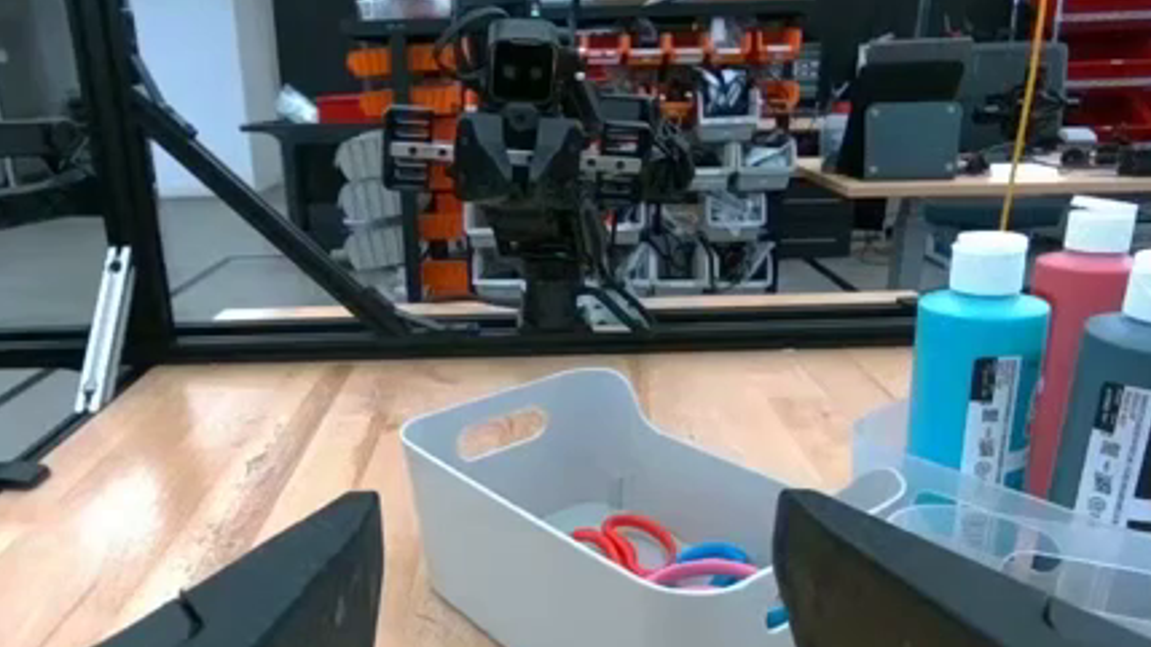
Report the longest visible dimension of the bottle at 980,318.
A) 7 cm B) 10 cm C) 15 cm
B) 10 cm

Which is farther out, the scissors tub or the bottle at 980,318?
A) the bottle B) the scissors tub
B) the scissors tub

